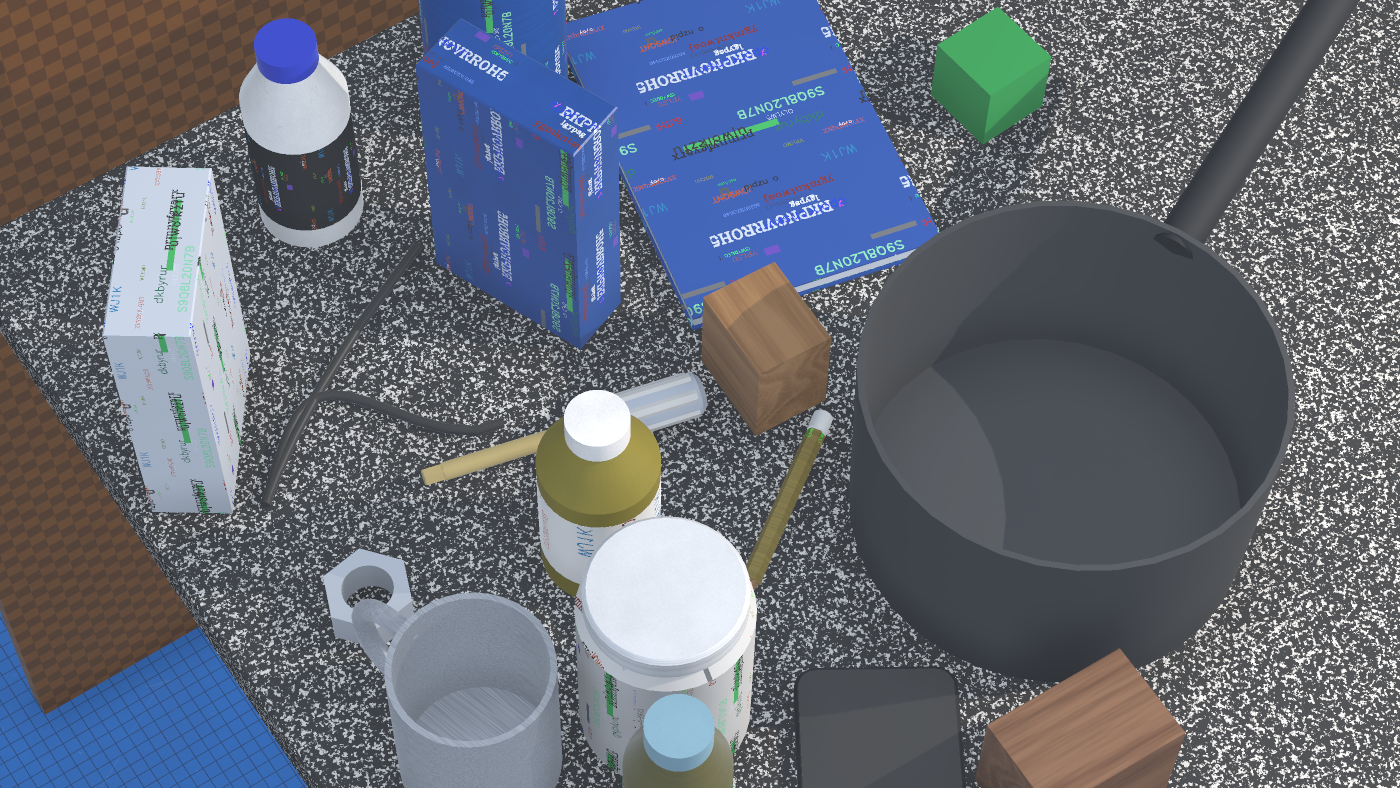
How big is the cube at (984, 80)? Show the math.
Physical size ~ 5.8 cm
Edge pixels: (951, 114), (1029, 36)
Apparent size = sqrt((1029 - 951)**2 + (114 - 36)**2) = 110 px
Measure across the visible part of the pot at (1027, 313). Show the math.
Physical size ~ 19.0 cm
Edge pixels: (880, 291), (1288, 354)
Apparent size = sqrt((1288 - 880)**2 + (354 - 291)**2) = 413 px
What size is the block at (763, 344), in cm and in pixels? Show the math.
Physical size ~ 7.7 cm
Edge pixels: (722, 287), (809, 408)
Apparent size = sqrt((809 - 722)**2 + (408 - 287)**2) = 149 px
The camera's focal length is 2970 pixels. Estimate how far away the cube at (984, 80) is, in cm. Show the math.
Depth = focal length * physical size / apparent size = 2970 * 5.8 / 110 = 156.6 cm
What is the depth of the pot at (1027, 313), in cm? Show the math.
Depth = focal length * physical size / apparent size = 2970 * 19.0 / 413 = 136.6 cm
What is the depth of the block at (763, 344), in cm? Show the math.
Depth = focal length * physical size / apparent size = 2970 * 7.7 / 149 = 153.5 cm
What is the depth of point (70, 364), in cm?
148.8
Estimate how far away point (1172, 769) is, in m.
1.358
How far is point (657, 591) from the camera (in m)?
1.286
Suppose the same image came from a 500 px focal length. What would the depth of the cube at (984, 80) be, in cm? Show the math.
Depth = focal length * physical size / apparent size = 500 * 5.8 / 110 = 26.4 cm
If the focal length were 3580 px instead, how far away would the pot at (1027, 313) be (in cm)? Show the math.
Depth = focal length * physical size / apparent size = 3580 * 19.0 / 413 = 164.7 cm
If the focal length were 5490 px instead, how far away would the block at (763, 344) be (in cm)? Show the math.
Depth = focal length * physical size / apparent size = 5490 * 7.7 / 149 = 283.7 cm
